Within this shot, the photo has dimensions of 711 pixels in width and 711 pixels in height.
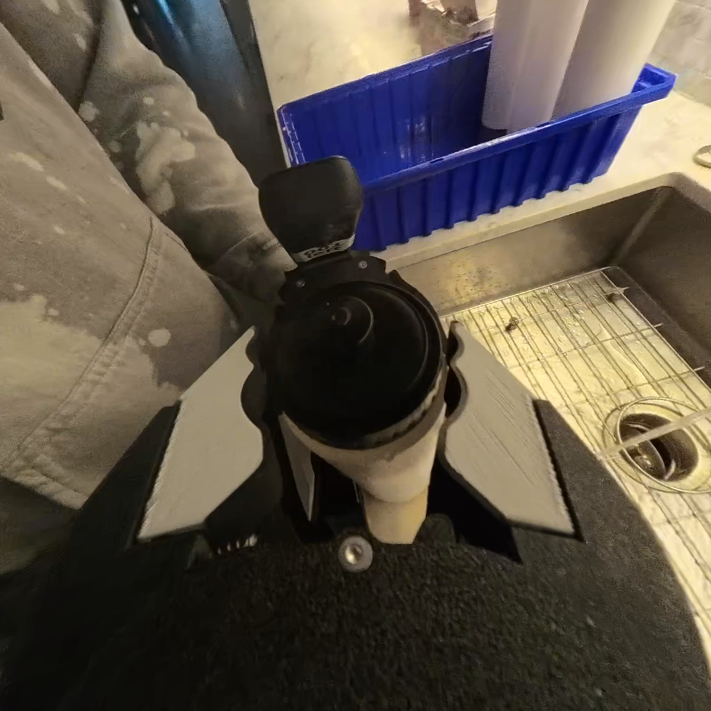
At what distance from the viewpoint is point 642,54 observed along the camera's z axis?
30.7cm

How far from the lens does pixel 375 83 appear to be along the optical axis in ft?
1.540

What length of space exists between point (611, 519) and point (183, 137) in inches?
12.16

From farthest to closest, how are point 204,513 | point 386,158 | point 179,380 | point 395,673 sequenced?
point 386,158 > point 179,380 > point 204,513 > point 395,673

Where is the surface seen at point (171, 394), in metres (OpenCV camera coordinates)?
(-0.107, 0.023, 0.181)

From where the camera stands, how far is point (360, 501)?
0.899 feet

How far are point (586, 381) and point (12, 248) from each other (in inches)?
23.10

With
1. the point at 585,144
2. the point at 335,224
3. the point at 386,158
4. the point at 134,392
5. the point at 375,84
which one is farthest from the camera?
the point at 386,158

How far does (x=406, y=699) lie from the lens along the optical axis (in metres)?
0.038

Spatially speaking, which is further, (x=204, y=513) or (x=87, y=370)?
(x=87, y=370)

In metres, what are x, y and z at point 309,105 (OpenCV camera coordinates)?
(-0.070, -0.381, 0.471)

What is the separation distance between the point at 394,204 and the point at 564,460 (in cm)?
36.1

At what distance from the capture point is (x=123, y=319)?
0.164 metres

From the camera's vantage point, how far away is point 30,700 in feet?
0.134

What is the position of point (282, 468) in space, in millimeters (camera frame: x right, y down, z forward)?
(-47, 73, 202)

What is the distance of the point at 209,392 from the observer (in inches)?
3.64

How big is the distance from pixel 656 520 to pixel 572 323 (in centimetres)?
28.4

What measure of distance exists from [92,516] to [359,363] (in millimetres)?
73

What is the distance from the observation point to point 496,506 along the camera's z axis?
0.063m

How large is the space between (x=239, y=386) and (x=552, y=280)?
60.0 centimetres

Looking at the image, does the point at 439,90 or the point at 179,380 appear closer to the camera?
the point at 179,380

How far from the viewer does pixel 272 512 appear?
0.245 feet
